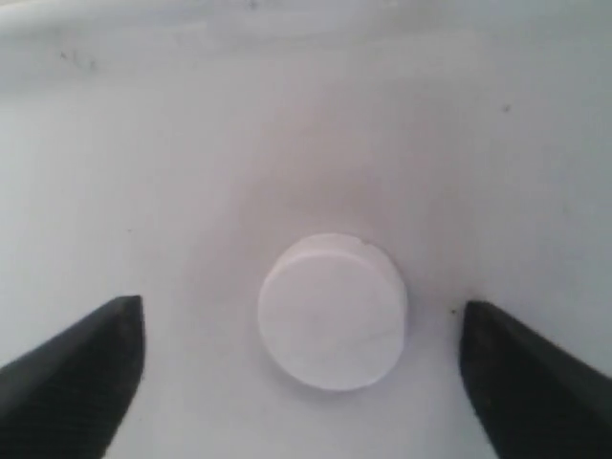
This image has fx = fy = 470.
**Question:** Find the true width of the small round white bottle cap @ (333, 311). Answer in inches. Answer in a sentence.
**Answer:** The width across the small round white bottle cap @ (333, 311) works out to 1.5 in.

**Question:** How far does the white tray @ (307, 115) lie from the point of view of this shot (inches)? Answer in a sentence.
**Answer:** The range from the camera to the white tray @ (307, 115) is 4.7 in.

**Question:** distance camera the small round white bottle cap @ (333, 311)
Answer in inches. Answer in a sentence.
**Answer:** Looking through the camera, the small round white bottle cap @ (333, 311) is about 4.8 in away.

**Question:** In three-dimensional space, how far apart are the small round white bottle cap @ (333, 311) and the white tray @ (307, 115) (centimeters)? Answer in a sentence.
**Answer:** The white tray @ (307, 115) lies at a distance from the small round white bottle cap @ (333, 311) of about 5.1 cm.

